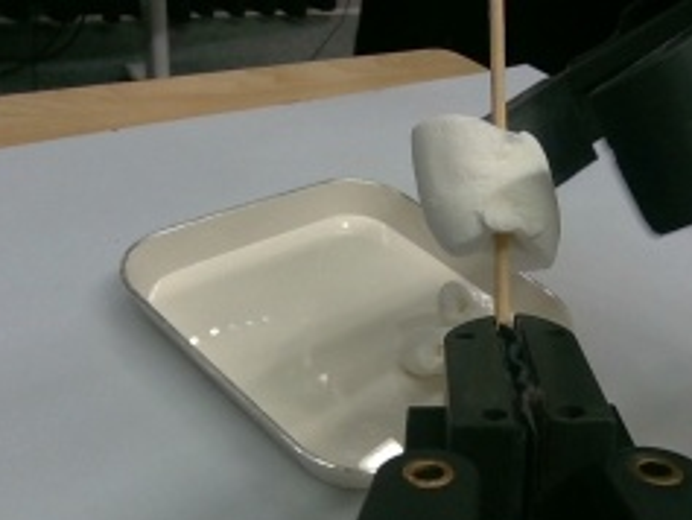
Give me the width of the white marshmallow at pixel column 483, row 188, please. about 0.031 m
distance the white marshmallow at pixel column 483, row 188 and the tray at pixel column 208, row 249 about 0.183 m
Check which of the tray at pixel column 208, row 249 and the white marshmallow at pixel column 483, row 188 is farther from the camera. the tray
